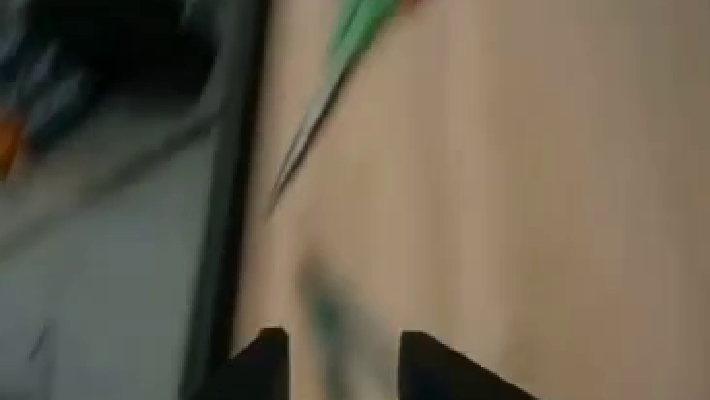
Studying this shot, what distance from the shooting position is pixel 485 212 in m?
0.261

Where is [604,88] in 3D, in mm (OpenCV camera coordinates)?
(93, -42, 251)

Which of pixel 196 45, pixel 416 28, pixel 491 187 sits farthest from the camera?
pixel 196 45

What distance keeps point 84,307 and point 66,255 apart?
1.253 feet

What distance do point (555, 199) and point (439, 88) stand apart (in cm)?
9.1

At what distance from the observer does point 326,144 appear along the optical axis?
0.348 metres

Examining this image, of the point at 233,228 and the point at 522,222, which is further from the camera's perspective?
the point at 233,228

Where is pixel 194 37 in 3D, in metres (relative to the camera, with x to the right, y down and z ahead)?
(-0.601, -0.599, 2.347)

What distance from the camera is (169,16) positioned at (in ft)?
7.448

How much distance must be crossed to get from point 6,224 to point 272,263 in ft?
11.232

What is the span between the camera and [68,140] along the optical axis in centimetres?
312.9

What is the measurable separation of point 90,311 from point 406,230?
226.2cm

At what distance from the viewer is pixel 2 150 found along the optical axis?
3.227 m

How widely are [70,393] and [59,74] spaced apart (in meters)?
1.419

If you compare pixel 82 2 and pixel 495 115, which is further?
pixel 82 2

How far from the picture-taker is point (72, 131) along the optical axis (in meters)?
3.123

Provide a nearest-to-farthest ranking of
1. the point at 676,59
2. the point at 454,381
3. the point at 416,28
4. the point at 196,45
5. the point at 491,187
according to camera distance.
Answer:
the point at 454,381 < the point at 676,59 < the point at 491,187 < the point at 416,28 < the point at 196,45

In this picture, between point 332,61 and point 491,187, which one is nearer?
point 491,187

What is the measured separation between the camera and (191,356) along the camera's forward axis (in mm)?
321

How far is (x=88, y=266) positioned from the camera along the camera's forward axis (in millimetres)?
2422

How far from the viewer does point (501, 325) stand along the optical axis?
23.5 centimetres

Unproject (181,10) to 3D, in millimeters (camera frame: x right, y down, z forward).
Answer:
(-642, -689, 2314)

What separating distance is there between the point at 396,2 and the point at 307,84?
0.070 m
